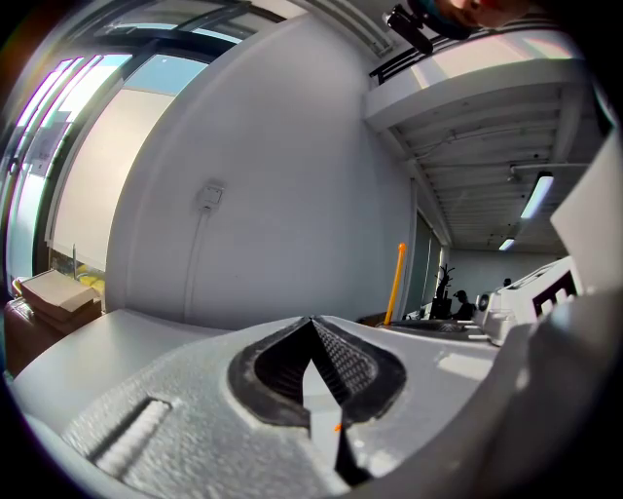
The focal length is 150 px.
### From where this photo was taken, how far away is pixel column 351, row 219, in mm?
954

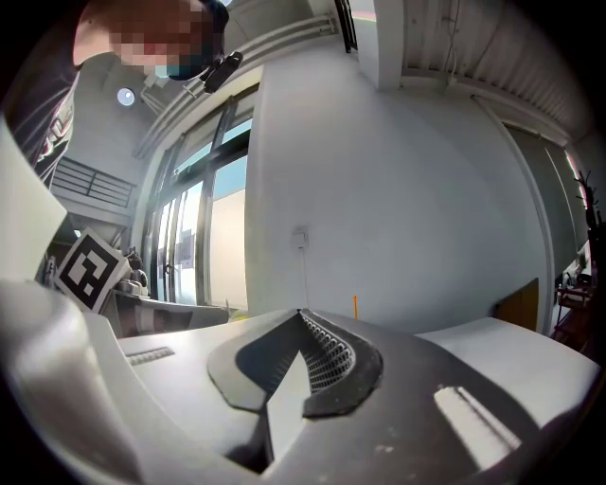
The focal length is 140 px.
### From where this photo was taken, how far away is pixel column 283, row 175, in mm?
891

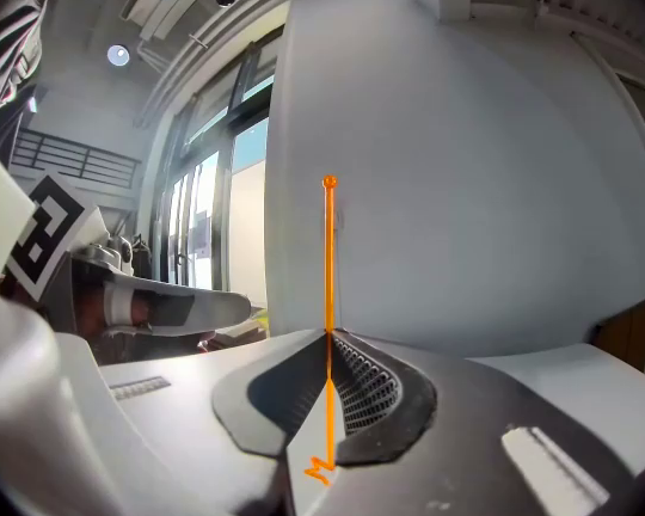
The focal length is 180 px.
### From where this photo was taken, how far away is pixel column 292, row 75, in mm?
862

